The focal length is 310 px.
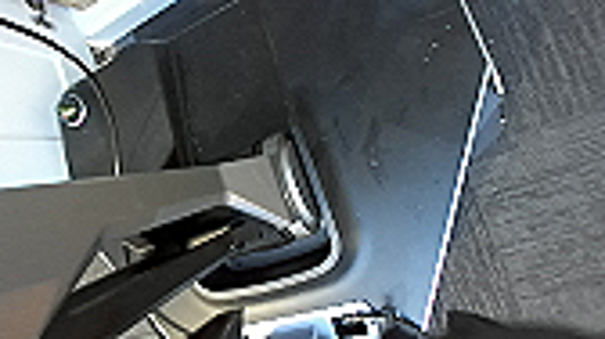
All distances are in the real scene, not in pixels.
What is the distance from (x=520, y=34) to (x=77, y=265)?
2.426 ft

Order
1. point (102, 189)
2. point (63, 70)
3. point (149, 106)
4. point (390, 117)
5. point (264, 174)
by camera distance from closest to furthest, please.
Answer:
1. point (102, 189)
2. point (264, 174)
3. point (390, 117)
4. point (149, 106)
5. point (63, 70)

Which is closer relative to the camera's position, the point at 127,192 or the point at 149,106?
the point at 127,192

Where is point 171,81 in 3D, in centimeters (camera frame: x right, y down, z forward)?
(-20.0, -14.9, 51.3)

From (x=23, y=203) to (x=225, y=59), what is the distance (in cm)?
42.6

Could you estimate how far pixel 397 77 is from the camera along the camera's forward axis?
0.381 m

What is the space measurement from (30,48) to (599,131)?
1.093 m

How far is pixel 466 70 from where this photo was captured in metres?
0.357

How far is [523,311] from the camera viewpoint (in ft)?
1.962

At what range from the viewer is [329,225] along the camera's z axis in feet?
1.236

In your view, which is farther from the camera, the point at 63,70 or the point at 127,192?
the point at 63,70

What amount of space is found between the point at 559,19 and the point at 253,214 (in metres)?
0.663

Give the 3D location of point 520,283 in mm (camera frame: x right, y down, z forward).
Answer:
(434, 212, 598)

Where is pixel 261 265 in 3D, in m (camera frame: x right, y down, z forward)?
(-0.048, 0.137, 0.463)

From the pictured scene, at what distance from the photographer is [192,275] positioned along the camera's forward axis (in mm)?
204

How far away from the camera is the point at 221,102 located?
1.614ft

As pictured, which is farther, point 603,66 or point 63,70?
point 63,70

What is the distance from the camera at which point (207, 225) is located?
296mm

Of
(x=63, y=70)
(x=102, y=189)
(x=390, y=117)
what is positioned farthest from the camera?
(x=63, y=70)

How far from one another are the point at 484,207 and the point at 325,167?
39.8cm

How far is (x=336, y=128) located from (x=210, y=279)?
0.903ft

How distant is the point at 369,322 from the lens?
0.384 m

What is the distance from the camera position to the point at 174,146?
48.1cm
